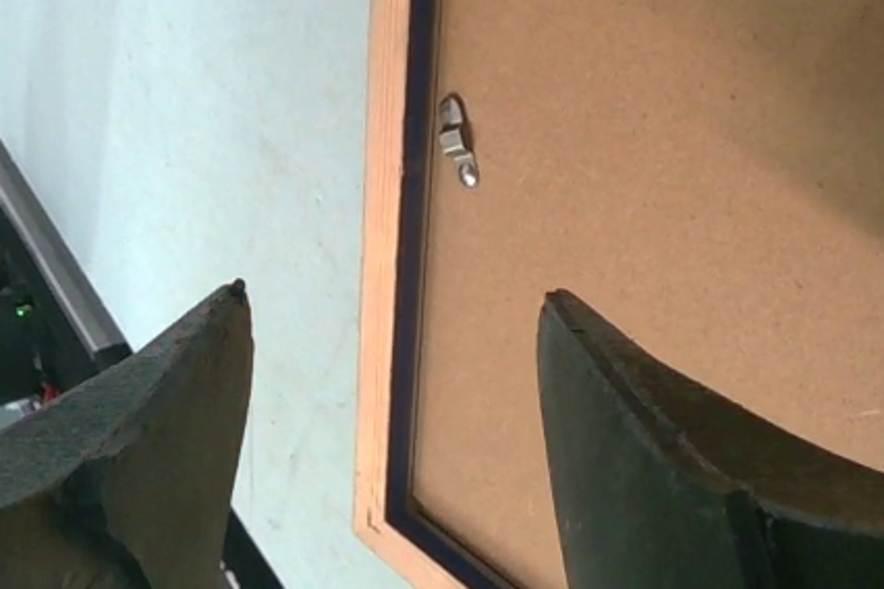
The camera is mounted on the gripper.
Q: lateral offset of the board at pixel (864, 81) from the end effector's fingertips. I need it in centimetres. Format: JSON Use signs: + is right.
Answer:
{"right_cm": 8.3}
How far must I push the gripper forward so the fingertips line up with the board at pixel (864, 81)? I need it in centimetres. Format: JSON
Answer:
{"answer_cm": 3.3}
